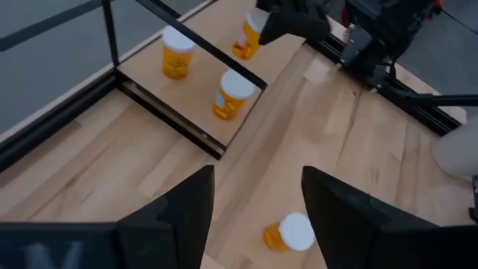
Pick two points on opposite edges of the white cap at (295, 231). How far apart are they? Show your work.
Physical size ~ 4.3 cm
Endpoints: (289, 215), (303, 249)
Size in pixels = sqrt((303 - 289)**2 + (249 - 215)**2) = 37 px
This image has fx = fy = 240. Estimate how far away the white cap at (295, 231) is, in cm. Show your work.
Distance = focal length * physical size / size in pixels = 240 * 4.3 / 37 = 27.9 cm
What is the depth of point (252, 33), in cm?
34.1
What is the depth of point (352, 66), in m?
0.598
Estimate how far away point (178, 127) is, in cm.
37.0
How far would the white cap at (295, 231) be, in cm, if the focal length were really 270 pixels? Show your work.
Distance = focal length * physical size / size in pixels = 270 * 4.3 / 37 = 31.4 cm
